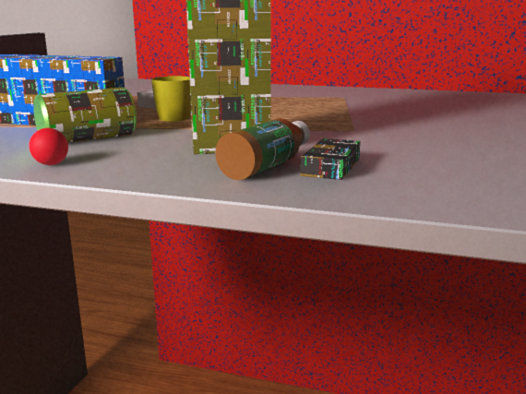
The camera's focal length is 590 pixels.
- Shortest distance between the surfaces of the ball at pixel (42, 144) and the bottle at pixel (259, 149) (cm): 18.1 cm
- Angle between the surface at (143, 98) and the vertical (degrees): 1°
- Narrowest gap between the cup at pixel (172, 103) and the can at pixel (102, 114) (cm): 7.8 cm
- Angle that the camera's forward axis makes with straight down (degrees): 72°
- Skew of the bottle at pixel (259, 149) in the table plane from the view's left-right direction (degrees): 58°
